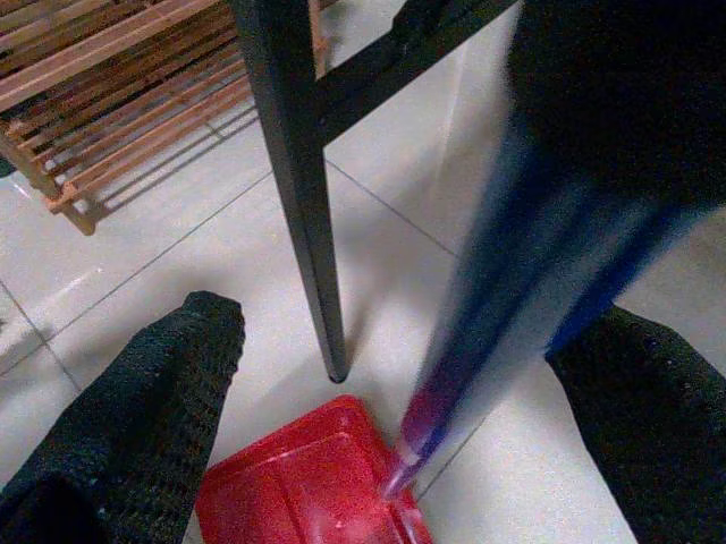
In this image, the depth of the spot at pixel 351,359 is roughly 25.3 in.
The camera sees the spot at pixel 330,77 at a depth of 9.7 in.
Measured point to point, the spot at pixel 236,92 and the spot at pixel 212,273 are 14.2 in apart.
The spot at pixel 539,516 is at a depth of 21.2 in.
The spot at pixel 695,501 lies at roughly 2.4 in from the camera.
